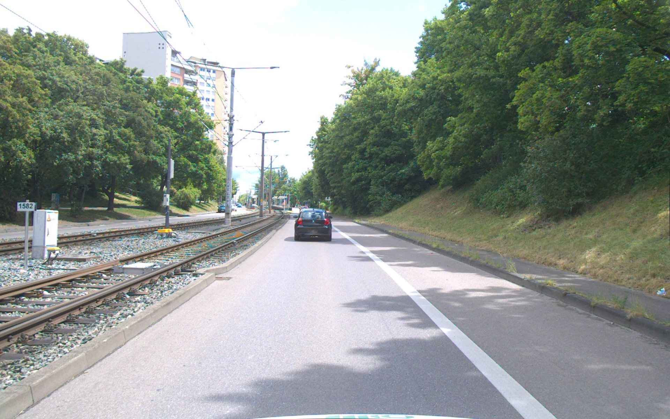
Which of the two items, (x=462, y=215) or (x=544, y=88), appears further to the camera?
(x=462, y=215)

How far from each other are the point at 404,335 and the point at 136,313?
3581 millimetres

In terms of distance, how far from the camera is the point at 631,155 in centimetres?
1803

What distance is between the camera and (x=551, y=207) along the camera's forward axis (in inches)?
765

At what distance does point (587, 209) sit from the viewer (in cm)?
1834

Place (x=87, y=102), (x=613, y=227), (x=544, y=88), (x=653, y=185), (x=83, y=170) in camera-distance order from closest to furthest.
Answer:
(x=613, y=227), (x=653, y=185), (x=544, y=88), (x=83, y=170), (x=87, y=102)

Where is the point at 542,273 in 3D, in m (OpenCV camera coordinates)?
(4.37, 1.40, 12.22)

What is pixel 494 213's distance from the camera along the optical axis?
26718 mm

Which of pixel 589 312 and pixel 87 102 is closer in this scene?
pixel 589 312

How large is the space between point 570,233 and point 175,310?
12.1m

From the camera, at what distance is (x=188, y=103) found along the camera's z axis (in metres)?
68.3

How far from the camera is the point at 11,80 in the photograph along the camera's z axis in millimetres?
26748

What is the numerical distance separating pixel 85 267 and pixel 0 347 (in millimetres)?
7751

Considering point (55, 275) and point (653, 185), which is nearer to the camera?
point (55, 275)

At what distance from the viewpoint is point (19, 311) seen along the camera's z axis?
7966mm

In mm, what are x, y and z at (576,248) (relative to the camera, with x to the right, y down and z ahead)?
(5992, 1014, 14312)

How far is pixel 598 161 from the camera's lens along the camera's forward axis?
19091mm

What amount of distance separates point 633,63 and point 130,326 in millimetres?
14833

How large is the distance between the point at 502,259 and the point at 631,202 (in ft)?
13.9

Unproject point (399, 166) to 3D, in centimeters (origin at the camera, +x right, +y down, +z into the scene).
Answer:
(619, -403, 5976)

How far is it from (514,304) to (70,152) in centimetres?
3036

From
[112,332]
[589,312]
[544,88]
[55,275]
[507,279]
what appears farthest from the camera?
[544,88]

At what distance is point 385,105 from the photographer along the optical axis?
65379mm
